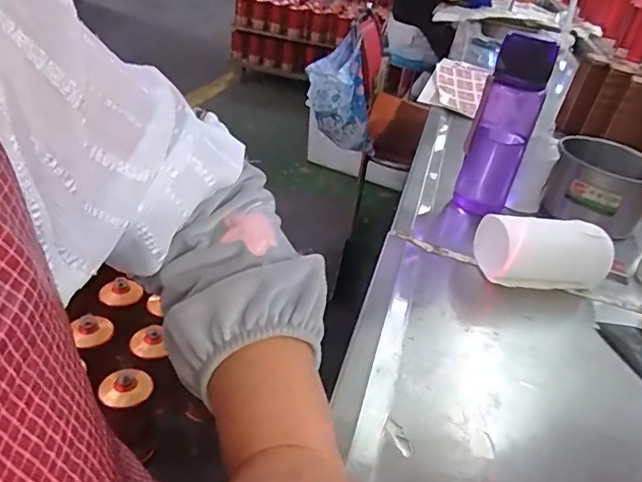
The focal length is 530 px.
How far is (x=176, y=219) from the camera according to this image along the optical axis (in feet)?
0.981

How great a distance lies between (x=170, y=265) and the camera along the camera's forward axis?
31.2 centimetres

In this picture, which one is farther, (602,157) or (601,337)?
(602,157)

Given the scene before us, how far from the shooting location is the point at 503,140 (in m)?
0.674

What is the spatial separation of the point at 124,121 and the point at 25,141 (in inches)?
2.43

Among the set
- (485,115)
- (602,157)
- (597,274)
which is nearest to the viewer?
(597,274)

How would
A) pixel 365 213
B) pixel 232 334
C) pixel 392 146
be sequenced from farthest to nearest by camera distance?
pixel 365 213 > pixel 392 146 > pixel 232 334

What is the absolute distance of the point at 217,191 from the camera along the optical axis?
1.058ft

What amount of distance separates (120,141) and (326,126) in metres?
1.218

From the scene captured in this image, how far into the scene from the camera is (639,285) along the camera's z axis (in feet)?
2.085

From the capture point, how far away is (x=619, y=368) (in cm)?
53.1

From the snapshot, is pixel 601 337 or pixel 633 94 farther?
pixel 633 94

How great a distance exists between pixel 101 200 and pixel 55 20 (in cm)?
8.5

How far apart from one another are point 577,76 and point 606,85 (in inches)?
2.45

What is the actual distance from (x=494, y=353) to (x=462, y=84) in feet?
2.721

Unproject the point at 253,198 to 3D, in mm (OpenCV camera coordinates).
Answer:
(-44, -28, 343)

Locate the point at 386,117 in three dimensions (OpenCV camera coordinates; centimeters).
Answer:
(21.5, -40.4, 172.6)

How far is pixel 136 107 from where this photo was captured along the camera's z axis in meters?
0.276

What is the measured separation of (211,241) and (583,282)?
46.2 cm

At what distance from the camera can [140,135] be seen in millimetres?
276

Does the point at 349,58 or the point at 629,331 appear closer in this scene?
the point at 629,331

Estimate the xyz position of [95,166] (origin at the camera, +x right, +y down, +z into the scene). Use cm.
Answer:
(-10.9, -3.6, 25.5)

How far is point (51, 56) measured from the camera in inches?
8.29
